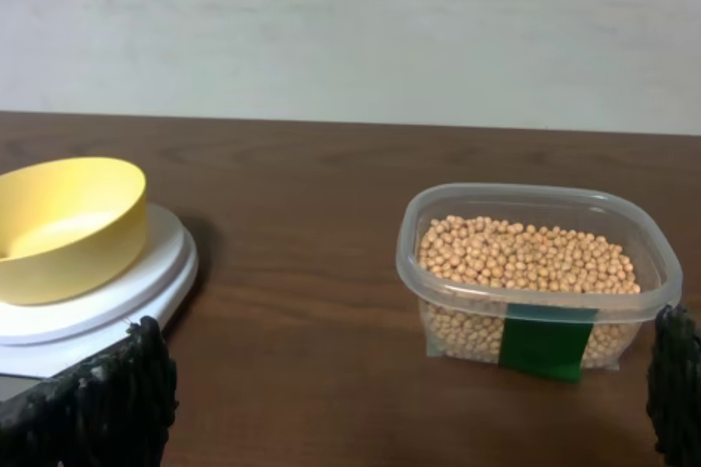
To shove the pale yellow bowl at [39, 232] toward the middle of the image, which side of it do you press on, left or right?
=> left
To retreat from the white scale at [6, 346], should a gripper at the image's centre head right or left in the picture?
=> right
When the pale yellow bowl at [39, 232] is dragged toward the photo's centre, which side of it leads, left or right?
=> right
